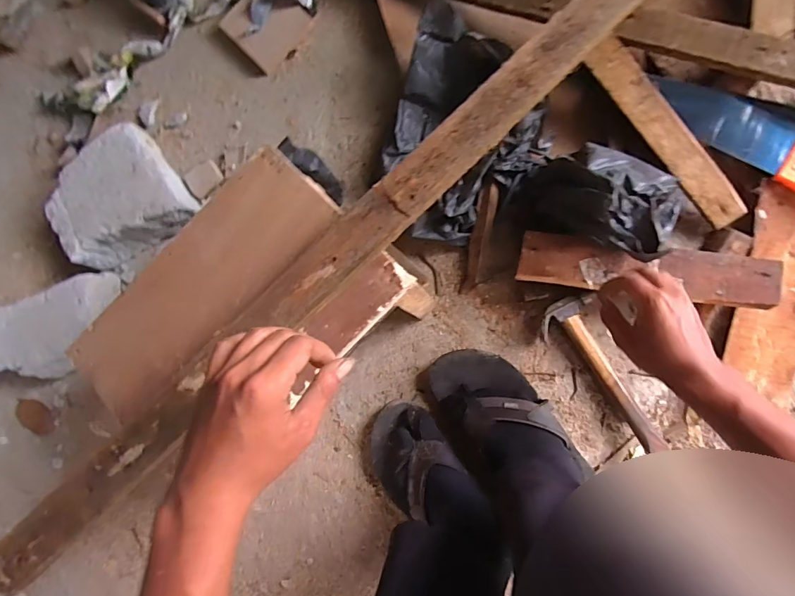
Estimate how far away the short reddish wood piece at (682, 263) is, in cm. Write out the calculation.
Endpoints: (519, 255), (781, 287)
Real size ≈ 33.5 cm
Size in pixels = √((781 − 519)² + (287 − 255)²) = 264 px
Focal length ≈ 430 px
Distance from the camera = focal length × real size ÷ size in pixels = 430 × 33.5 ÷ 264 = 54.6 cm
